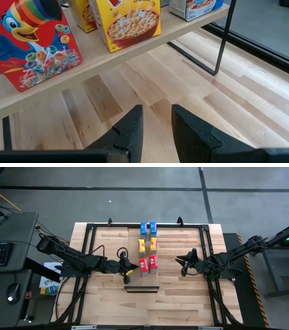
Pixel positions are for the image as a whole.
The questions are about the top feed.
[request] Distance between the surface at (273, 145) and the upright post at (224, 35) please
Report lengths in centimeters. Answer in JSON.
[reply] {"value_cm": 18.9}
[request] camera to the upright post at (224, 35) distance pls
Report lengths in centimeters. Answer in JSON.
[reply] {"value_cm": 31.7}
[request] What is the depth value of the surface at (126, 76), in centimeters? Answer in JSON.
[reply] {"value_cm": 40.5}
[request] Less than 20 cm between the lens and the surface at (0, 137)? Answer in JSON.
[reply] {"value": false}
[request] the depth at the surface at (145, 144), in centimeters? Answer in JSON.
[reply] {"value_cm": 29.0}
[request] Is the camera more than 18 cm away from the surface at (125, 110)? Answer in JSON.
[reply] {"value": true}
